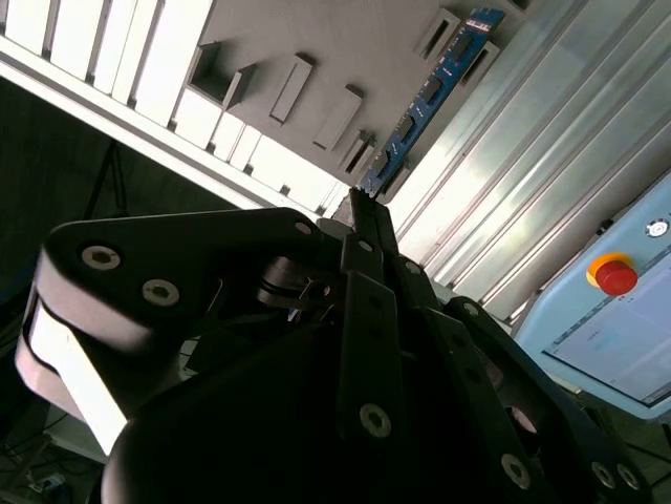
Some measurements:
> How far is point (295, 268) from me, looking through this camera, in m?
about 0.109 meters
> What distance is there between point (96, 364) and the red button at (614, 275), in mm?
about 386 millimeters
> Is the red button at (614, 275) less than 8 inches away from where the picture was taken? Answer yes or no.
no
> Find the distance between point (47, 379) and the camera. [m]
about 0.088 meters
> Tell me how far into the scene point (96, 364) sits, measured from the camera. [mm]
about 71 millimeters
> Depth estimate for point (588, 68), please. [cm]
about 32.1 centimeters
